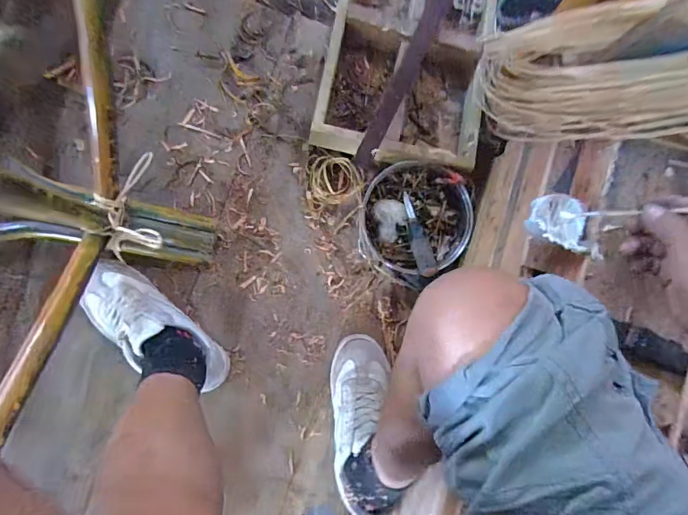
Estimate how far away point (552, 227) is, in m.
0.42
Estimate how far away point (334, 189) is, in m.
0.66
